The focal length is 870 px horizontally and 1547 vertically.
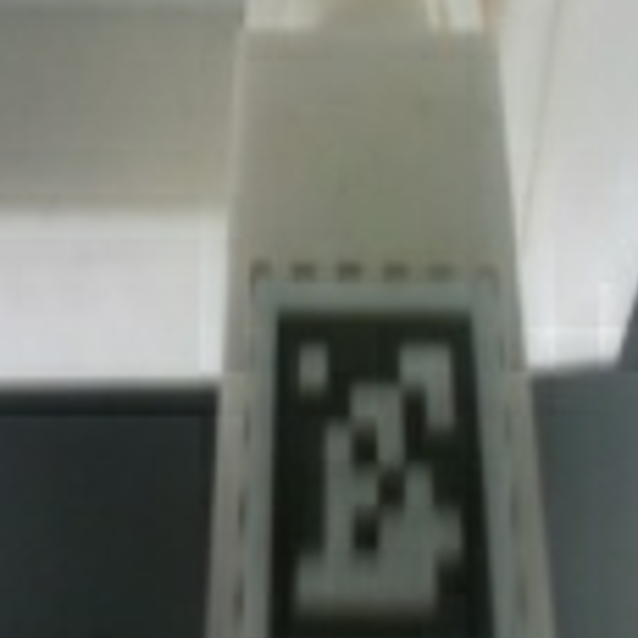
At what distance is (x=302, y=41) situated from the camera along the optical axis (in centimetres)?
8.9

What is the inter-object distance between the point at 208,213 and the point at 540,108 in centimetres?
5.2

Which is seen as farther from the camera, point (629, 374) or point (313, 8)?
point (629, 374)

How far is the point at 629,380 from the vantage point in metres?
0.209

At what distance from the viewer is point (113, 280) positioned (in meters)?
0.145

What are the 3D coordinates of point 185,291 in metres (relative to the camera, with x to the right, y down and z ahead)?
(-0.022, -0.003, 0.145)

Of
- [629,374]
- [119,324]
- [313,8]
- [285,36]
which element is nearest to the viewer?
[285,36]

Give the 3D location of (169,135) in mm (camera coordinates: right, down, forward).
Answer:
(-25, -17, 143)

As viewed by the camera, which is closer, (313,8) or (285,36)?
(285,36)

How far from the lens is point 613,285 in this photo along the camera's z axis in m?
0.145

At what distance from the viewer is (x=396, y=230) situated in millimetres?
82

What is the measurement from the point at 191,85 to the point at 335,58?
0.207ft

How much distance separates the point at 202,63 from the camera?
148 millimetres

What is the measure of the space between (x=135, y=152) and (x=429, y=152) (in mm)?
71

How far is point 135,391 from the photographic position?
214 mm

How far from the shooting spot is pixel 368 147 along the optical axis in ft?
0.278

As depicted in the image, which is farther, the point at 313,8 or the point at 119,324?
the point at 119,324

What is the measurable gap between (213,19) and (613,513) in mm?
146

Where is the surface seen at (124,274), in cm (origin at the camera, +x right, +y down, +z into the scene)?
(-3.2, -0.4, 14.4)

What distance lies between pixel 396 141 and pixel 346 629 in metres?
0.029

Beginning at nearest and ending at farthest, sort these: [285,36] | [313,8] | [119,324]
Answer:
[285,36] < [313,8] < [119,324]

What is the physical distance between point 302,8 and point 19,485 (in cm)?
15.2

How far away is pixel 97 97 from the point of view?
0.146 metres
